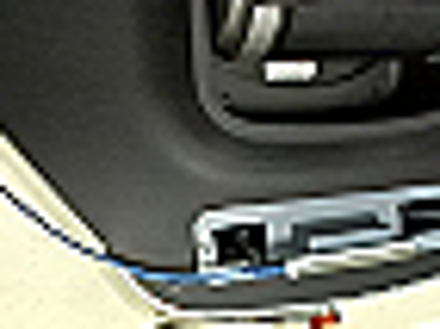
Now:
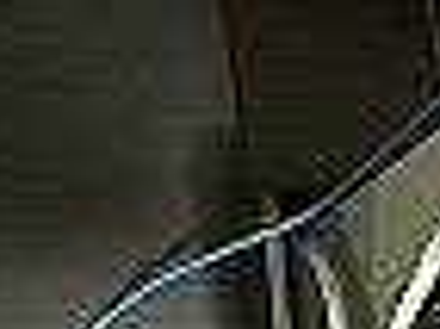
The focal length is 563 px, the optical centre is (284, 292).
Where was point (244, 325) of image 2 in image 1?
out of view
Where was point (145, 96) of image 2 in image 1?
out of view
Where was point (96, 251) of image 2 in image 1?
out of view
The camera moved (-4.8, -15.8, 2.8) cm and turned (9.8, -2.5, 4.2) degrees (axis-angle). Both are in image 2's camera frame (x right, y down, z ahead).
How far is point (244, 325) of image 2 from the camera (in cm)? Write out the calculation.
Same point in image 1: out of view, so can't triangulate
Estimated depth: about 35.0 cm
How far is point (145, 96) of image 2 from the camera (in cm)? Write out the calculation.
Same point in image 1: out of view, so can't triangulate
Estimated depth: about 33.7 cm
